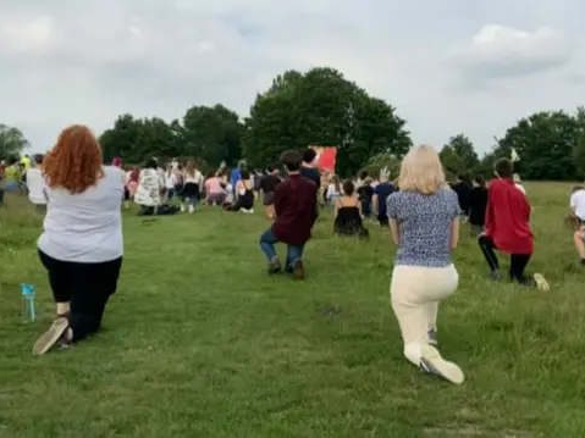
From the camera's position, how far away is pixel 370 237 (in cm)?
1575

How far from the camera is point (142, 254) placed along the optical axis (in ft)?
43.6

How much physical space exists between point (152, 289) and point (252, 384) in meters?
4.33

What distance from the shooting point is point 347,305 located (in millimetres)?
8809

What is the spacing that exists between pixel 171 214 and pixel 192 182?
5.44ft

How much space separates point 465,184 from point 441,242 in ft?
43.1

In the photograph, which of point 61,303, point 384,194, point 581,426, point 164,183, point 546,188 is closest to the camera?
point 581,426

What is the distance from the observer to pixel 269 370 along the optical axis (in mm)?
6006

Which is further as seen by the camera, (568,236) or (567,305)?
(568,236)

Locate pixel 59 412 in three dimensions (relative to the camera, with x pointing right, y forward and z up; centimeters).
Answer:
(-147, 500, -123)

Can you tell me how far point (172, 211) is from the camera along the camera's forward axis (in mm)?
23556

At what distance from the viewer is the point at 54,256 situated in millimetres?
7010

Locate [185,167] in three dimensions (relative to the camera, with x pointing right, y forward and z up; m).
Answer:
(-3.57, 26.18, 1.70)

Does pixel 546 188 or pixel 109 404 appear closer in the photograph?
pixel 109 404

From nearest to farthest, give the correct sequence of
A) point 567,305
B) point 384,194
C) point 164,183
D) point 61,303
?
1. point 61,303
2. point 567,305
3. point 384,194
4. point 164,183

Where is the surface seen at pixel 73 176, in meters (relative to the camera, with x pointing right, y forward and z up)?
(-1.91, 6.90, 0.37)

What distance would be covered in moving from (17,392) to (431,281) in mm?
3198

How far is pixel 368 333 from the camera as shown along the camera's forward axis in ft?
24.1

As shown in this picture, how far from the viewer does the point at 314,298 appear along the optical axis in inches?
363

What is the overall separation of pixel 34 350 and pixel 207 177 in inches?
924

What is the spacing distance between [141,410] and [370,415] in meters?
1.47

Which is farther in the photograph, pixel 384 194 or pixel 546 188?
pixel 546 188

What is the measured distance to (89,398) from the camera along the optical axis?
17.5 feet
